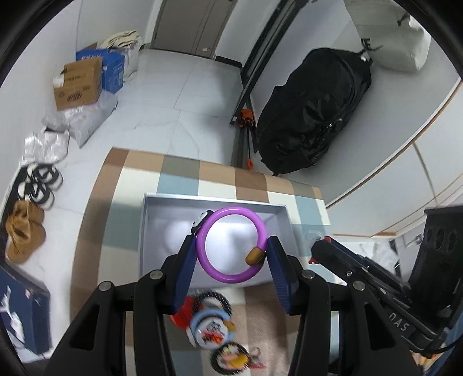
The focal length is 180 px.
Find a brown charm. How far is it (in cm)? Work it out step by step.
Location: (255, 256)
Endpoints: (248, 265), (261, 249)
Apparent size = √((261 − 248)² + (265 − 249)²) = 21 px
Actual size ≈ 1.4 cm
Depth = focal length × actual size ÷ apparent size = 180 × 1.4 ÷ 21 = 12.0 cm
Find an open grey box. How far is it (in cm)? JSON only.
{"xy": [174, 200], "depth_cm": 19.3}
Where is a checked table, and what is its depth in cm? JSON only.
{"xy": [188, 173], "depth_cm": 28.8}
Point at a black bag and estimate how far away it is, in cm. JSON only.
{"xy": [312, 110], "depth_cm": 38.2}
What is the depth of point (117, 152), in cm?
25.2
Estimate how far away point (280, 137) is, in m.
0.499
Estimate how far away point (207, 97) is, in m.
1.220
